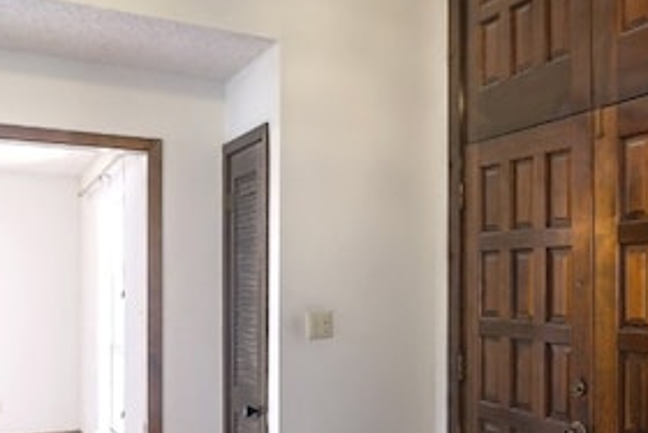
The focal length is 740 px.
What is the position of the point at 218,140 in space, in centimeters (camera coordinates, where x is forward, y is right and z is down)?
(400, -52, -37)

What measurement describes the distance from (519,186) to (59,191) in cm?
585

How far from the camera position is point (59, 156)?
6602mm

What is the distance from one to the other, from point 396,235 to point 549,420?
3.87 feet

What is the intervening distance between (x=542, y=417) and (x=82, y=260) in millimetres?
5922

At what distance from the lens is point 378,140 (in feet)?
11.4

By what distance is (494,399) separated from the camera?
9.81ft

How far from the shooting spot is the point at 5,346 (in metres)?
7.45

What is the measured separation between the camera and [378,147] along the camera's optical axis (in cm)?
348

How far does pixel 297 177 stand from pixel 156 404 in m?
1.38

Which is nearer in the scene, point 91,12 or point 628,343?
point 628,343

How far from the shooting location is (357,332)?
3331 millimetres

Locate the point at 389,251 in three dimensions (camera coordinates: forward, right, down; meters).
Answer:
(3.44, 0.31, 0.17)

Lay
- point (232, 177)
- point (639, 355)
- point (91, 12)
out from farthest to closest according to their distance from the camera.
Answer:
point (232, 177)
point (91, 12)
point (639, 355)

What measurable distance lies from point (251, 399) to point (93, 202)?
12.9 feet

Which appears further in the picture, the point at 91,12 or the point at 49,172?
the point at 49,172

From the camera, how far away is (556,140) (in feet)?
8.88

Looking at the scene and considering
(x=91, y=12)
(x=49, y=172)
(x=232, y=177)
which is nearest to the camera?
(x=91, y=12)

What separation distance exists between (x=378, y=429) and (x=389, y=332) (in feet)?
1.49

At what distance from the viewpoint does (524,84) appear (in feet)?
9.57

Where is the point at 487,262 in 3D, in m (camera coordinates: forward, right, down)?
(3.11, 0.70, 0.20)

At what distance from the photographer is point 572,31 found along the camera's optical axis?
8.80 ft
